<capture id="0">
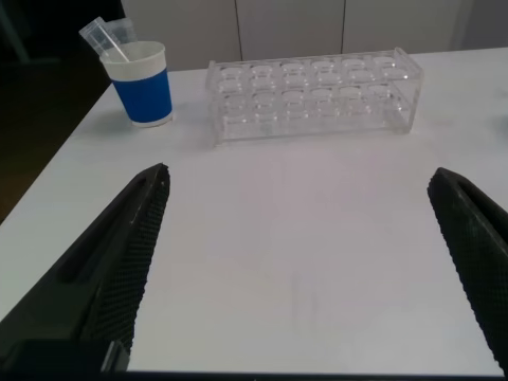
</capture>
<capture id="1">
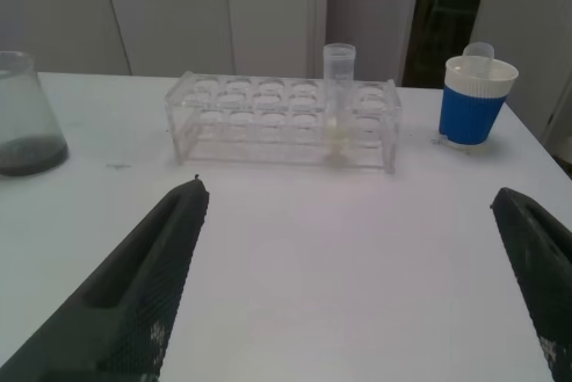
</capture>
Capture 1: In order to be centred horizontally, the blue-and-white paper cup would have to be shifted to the left.
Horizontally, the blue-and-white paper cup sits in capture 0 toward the left.
